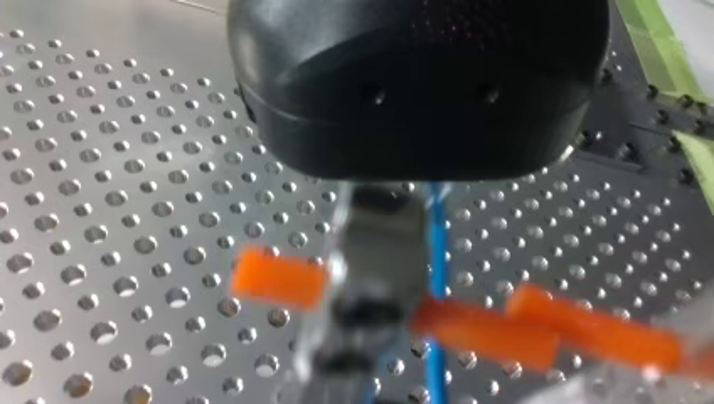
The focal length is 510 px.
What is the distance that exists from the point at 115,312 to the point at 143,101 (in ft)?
0.391

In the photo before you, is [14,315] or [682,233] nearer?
[14,315]

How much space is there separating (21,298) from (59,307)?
0.55 inches

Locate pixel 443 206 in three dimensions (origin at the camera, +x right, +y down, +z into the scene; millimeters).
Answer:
(42, -6, 264)

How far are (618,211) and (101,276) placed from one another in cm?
26.8

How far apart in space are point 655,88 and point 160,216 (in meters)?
0.360

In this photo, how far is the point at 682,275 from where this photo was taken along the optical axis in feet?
0.900

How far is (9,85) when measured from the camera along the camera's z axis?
25.0 cm

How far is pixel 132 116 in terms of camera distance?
25.6 centimetres

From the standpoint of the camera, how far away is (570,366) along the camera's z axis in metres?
0.222

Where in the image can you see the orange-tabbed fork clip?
[484,330]

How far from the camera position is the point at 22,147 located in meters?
0.229

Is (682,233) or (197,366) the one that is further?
(682,233)

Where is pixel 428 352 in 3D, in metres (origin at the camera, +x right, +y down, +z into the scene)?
(0.027, 0.056, 0.211)

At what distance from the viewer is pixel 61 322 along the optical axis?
187 millimetres

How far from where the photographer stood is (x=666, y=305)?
258mm

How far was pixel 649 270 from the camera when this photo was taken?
0.271 m

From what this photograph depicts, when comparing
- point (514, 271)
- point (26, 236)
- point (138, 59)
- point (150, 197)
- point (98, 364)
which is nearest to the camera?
point (98, 364)
